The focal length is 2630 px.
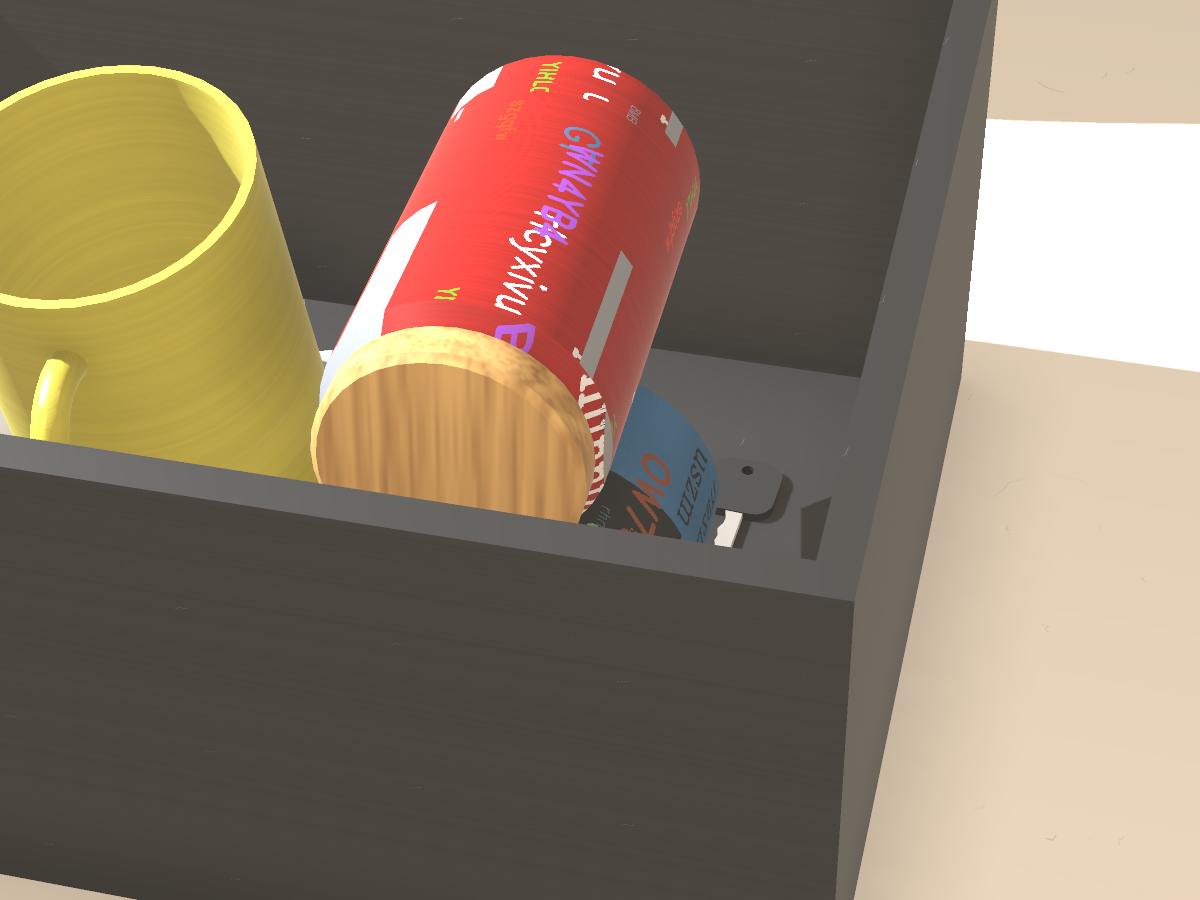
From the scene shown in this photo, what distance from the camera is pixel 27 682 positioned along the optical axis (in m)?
0.68

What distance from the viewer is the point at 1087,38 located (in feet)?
3.33

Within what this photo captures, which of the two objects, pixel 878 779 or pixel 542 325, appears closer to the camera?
pixel 542 325

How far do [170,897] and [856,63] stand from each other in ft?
1.03

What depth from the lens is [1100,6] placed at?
3.376ft

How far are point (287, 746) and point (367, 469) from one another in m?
0.07

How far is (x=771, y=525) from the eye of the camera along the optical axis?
830 millimetres

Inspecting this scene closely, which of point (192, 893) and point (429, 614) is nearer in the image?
point (429, 614)

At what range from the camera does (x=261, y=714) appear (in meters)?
0.66

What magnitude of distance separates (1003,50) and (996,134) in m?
0.05

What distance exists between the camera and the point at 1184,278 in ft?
3.00

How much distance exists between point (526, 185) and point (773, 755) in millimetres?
167

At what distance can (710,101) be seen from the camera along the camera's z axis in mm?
812

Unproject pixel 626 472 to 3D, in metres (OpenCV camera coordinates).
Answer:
(0.007, 0.006, 0.735)

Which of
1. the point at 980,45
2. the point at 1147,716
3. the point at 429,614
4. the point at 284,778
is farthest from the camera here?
the point at 1147,716

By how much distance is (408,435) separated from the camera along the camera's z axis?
2.128 feet

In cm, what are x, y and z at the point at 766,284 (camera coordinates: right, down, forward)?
(5.4, -5.4, 85.8)
